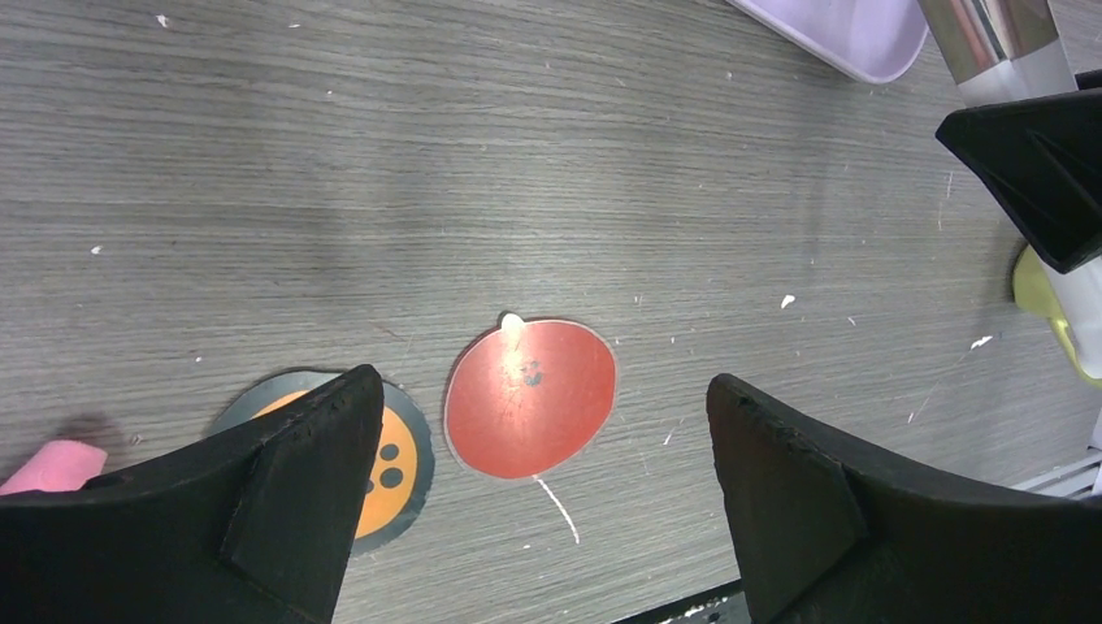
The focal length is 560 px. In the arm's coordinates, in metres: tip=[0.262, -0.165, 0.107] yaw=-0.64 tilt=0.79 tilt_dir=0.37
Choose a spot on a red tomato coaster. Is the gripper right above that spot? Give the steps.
Red tomato coaster: at (533, 377)
Going straight down, the gripper lands at: (436, 313)
Error right in the picture: about 0.044 m
Error up in the picture: about -0.034 m
Picture right, in the arm's axes = (cos(yaw), sin(yaw)) = (cos(-0.64), sin(-0.64)) = (0.802, -0.597)
Picture up, in the arm's axes = (-sin(yaw), cos(yaw)) = (0.597, 0.802)
Move = error right * picture right + error up * picture up = 0.044 * (0.802, -0.597) + (-0.034) * (0.597, 0.802) = (0.015, -0.054) m
Target = tip + move = (0.262, -0.165) + (0.015, -0.054) = (0.277, -0.219) m
Distance to move = sqrt(0.015^2 + (-0.054)^2) = 0.056 m
Lined up (within 0.02 m)? 0.056 >= 0.02, so no
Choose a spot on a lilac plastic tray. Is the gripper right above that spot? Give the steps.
Lilac plastic tray: at (862, 33)
Going straight down, the gripper lands at: (436, 313)
Error right in the picture: about 0.230 m
Error up in the picture: about 0.129 m
Picture right, in the arm's axes = (cos(yaw), sin(yaw)) = (cos(-0.64), sin(-0.64)) = (0.802, -0.597)
Picture up, in the arm's axes = (-sin(yaw), cos(yaw)) = (0.597, 0.802)
Move = error right * picture right + error up * picture up = 0.230 * (0.802, -0.597) + 0.129 * (0.597, 0.802) = (0.261, -0.034) m
Target = tip + move = (0.262, -0.165) + (0.261, -0.034) = (0.523, -0.199) m
Distance to move = sqrt(0.261^2 + (-0.034)^2) = 0.263 m
Lined up (within 0.02 m)? 0.263 >= 0.02, so no
